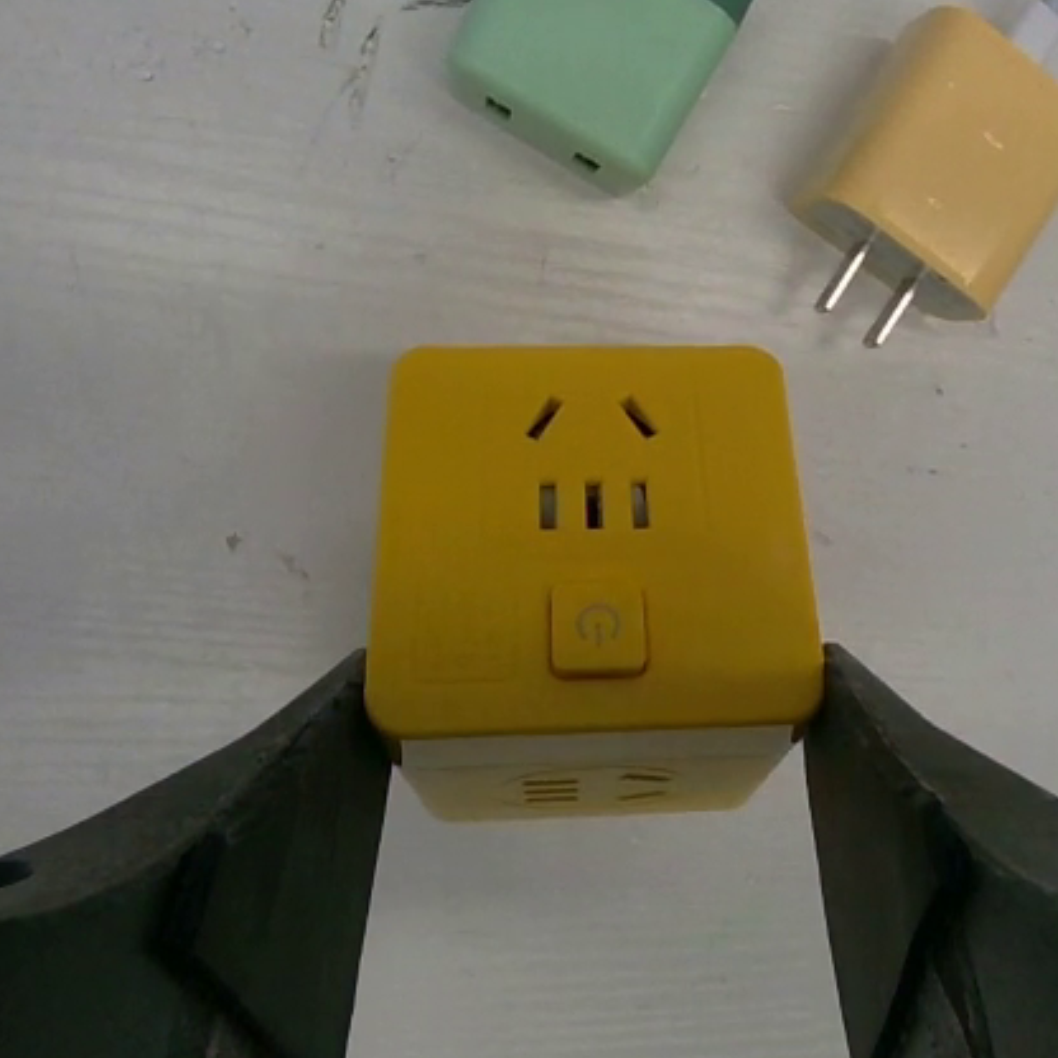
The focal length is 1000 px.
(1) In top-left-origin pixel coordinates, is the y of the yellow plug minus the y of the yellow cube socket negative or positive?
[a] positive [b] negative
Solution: b
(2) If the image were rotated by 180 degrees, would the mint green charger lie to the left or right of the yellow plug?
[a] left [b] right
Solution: b
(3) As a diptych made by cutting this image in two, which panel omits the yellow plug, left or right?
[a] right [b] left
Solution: b
